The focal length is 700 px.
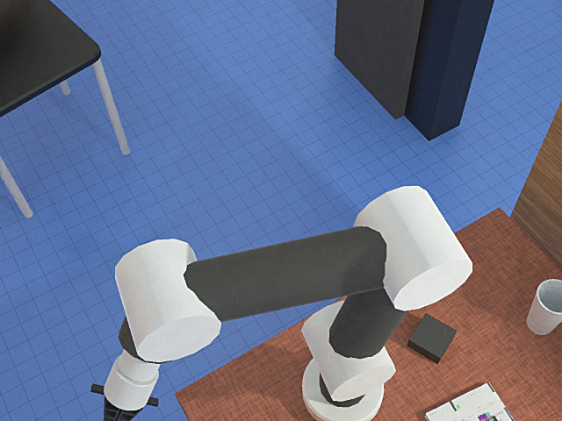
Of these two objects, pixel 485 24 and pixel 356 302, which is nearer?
pixel 356 302

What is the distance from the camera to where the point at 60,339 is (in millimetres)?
2009

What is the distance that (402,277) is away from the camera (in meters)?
0.812

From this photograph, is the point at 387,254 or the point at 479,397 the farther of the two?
the point at 479,397

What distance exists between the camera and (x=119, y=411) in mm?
958

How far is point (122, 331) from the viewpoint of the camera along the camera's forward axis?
2.907ft

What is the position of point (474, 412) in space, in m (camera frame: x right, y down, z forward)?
(0.326, 0.341, 1.180)

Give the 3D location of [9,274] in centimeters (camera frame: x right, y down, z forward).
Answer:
(-82.8, 19.4, 213.5)

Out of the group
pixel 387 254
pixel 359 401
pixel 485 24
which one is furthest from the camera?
pixel 485 24

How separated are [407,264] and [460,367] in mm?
510

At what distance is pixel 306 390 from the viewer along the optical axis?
118.7cm

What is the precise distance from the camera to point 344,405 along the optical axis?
45.78 inches

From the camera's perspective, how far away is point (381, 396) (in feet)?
3.872

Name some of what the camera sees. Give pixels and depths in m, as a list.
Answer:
- box (431, 338): 1.242 m

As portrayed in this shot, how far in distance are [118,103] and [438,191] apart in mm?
1169

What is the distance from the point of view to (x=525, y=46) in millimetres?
2628

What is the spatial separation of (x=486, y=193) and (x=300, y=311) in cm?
73.3

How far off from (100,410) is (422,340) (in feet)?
3.384
